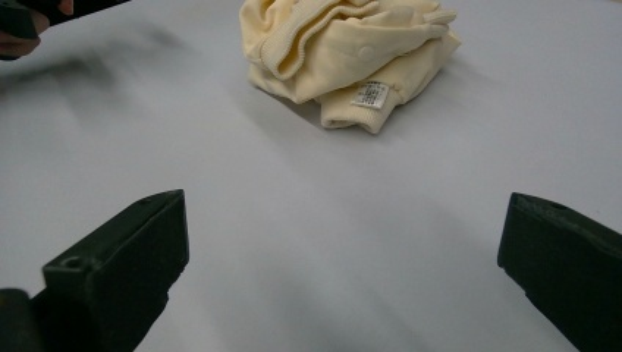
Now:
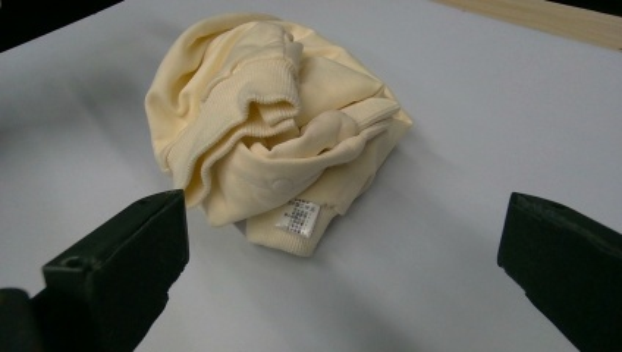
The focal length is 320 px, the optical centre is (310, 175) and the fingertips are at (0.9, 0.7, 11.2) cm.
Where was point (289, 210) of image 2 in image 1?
[363, 90]
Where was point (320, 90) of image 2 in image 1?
out of view
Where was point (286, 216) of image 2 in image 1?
[360, 95]
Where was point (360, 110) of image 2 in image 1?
[424, 13]
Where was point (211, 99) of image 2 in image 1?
out of view
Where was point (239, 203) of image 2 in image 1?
[327, 74]
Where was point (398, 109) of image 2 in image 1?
[453, 18]
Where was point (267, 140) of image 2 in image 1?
[357, 17]
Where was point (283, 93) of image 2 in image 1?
out of view
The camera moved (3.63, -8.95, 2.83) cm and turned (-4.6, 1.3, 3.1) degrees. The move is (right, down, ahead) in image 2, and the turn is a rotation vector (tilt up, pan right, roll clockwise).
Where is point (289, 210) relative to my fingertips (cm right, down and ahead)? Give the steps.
Match in image 1: (363, 90)
Lens distortion: small
With the camera's turn undone = (363, 90) rotated by (4.6, -1.3, -3.1) degrees = (351, 60)
Parallax in y = 60 - 210 = -150 px
Pixels from centre = 60 - 175 = -115 px
Depth = (focal length * move down - pixels from centre * move ahead) / parallax = (320 * (-8.95) - (-115) * 2.83) / (-150) = (-2864 - (-325.45)) / (-150) = -2538.55 / (-150) = 16.9 cm
Right of the camera = (x - centre x) * depth / focal length = (289 - 310) * 16.9 / 320 = -1.1 cm
Down from the camera = (y - centre y) * depth / focal length = (210 - 175) * 16.9 / 320 = 1.8 cm
From the fingertips = (right, down, depth) - fingertips = (-1.1, 1.8, 16.9) - (0.9, 0.7, 11.2) = (-2.0, 1.1, 5.7) cm
Would the fingertips close on that exact spot? no
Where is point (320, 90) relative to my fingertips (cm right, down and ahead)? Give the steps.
Match in image 1: out of view, so can't triangulate
Estimated depth ≈ 16.6 cm
Right of the camera = (x - centre x) * depth / focal length = (320 - 310) * 16.6 / 320 = 0.5 cm
Down from the camera = (y - centre y) * depth / focal length = (90 - 175) * 16.6 / 320 = -4.4 cm
From the fingertips = (right, down, depth) - fingertips = (0.5, -4.4, 16.6) - (0.9, 0.7, 11.2) = (-0.4, -5.1, 5.4) cm
Would the fingertips close on that exact spot? no
